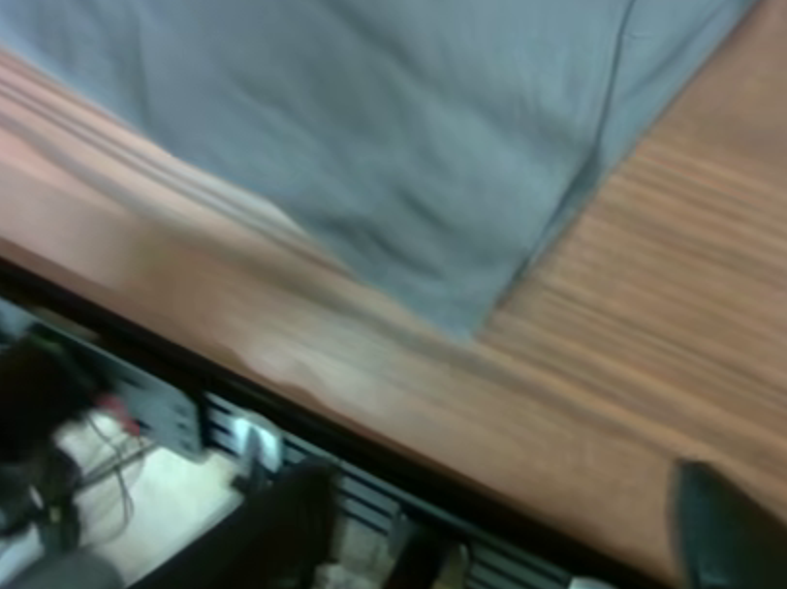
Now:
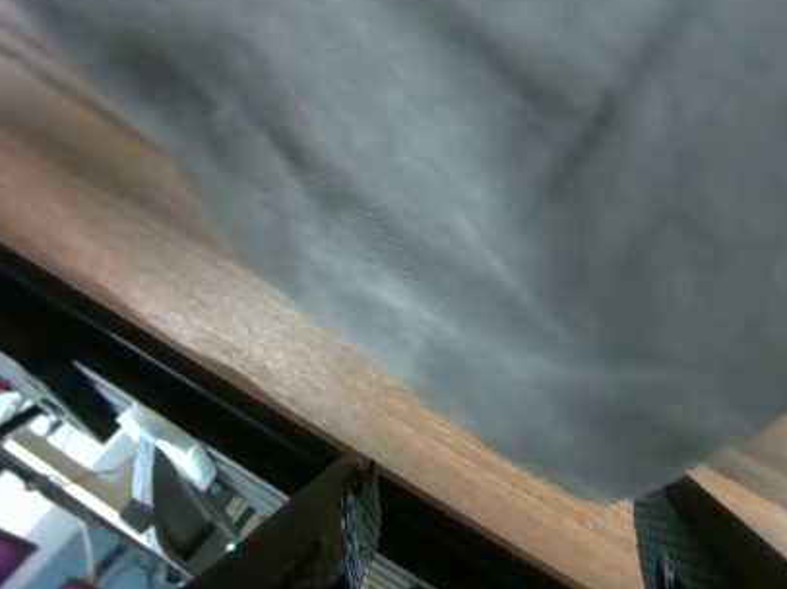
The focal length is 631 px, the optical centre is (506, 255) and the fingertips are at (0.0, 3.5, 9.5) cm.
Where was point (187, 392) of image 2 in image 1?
[272, 409]
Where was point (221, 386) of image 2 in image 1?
[292, 404]
